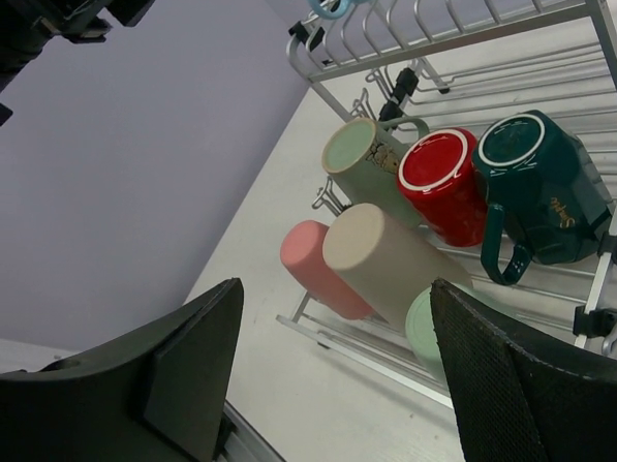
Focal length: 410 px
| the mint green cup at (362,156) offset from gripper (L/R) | right by 24 mm |
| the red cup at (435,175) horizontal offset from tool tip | right by 84 mm |
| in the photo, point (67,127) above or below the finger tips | above |
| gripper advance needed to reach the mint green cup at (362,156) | 222 mm |
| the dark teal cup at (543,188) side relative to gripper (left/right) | right |
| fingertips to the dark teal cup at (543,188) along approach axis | 106 mm |
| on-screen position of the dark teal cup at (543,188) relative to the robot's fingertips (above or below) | above |
